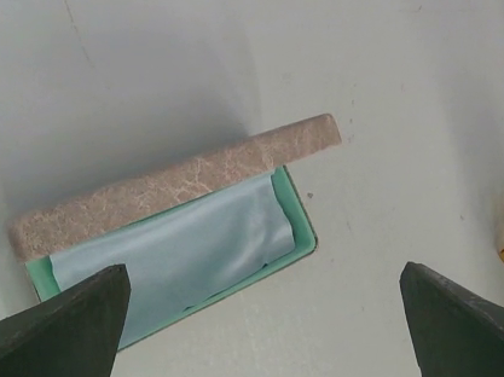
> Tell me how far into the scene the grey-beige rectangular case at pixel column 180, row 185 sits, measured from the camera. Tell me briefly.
The grey-beige rectangular case at pixel column 180, row 185 sits about 19.8 cm away.
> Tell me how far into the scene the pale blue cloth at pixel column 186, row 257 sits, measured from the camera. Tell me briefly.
The pale blue cloth at pixel column 186, row 257 sits about 27.6 cm away.
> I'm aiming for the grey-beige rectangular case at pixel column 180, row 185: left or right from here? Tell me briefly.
Left, no doubt.
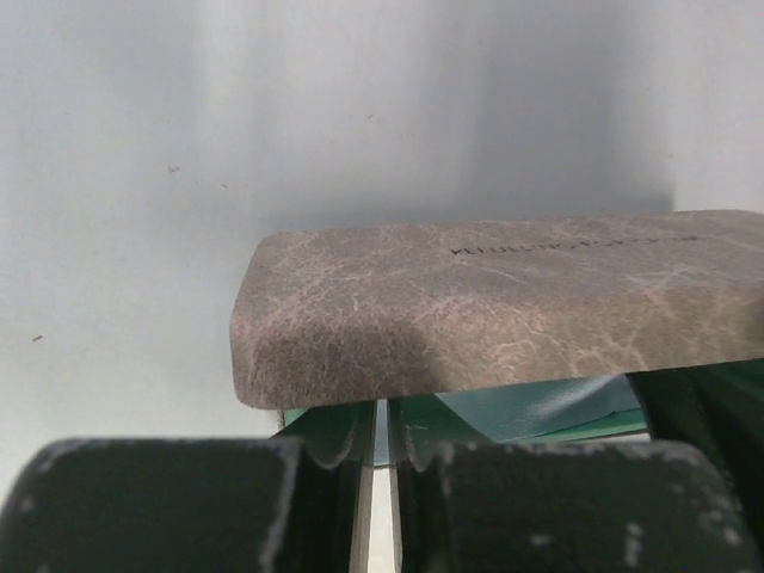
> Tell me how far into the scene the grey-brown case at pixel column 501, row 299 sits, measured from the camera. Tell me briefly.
The grey-brown case at pixel column 501, row 299 sits about 8.5 cm away.
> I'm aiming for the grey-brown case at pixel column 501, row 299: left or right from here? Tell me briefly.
Right, no doubt.
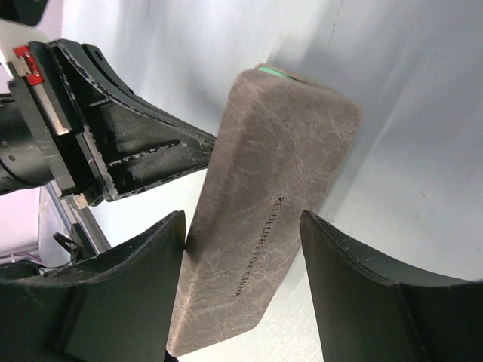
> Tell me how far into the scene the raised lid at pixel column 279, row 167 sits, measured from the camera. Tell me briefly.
The raised lid at pixel column 279, row 167 sits about 12.9 cm away.
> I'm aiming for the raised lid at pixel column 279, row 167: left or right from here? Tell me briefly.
Right, no doubt.
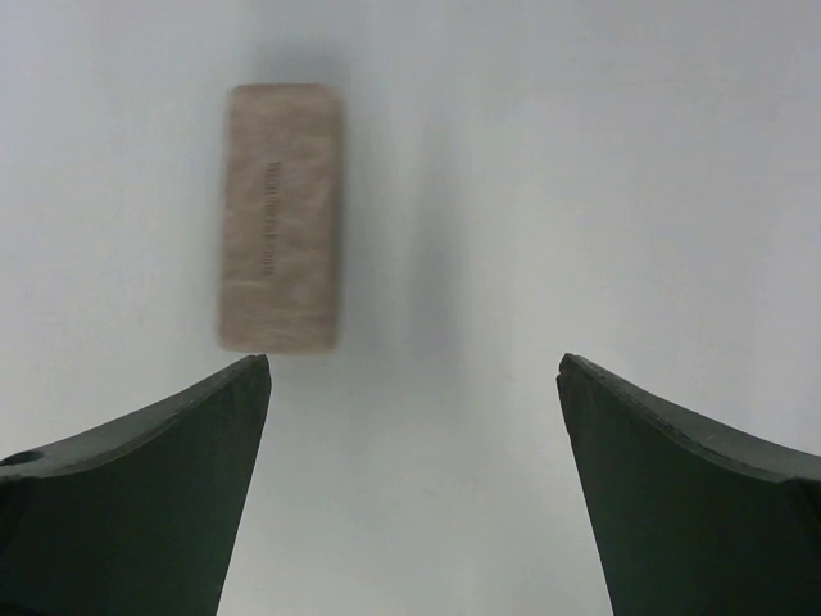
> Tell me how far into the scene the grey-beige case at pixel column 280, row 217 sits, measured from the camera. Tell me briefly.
The grey-beige case at pixel column 280, row 217 sits about 29.7 cm away.
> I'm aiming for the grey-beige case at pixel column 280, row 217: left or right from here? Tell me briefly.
Left, no doubt.
